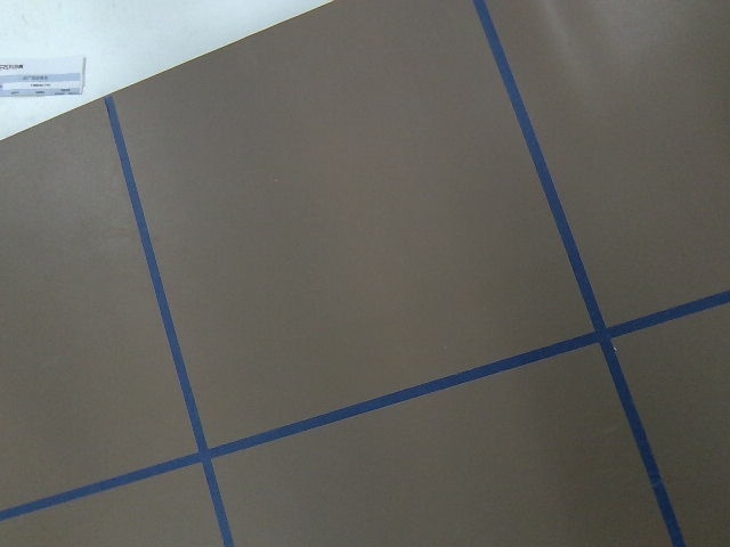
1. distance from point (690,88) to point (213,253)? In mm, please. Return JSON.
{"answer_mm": 485}
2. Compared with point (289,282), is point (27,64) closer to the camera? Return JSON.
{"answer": false}
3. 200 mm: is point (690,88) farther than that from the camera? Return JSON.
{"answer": true}
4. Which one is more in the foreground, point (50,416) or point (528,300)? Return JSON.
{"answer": "point (528,300)"}
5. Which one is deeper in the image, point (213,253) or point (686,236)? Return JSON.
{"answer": "point (213,253)"}
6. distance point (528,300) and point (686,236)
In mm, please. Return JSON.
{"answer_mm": 150}
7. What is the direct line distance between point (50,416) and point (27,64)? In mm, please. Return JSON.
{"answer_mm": 488}
